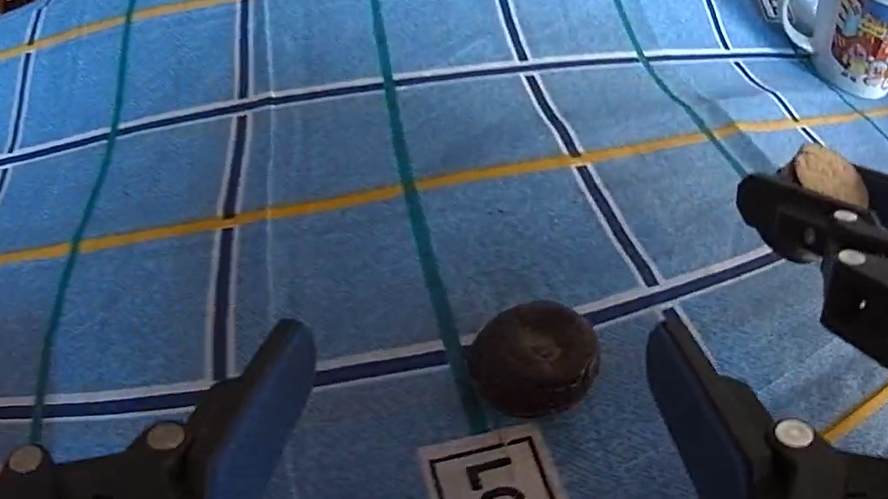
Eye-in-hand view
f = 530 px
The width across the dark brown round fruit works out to 4 cm.
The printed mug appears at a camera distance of 27 cm.
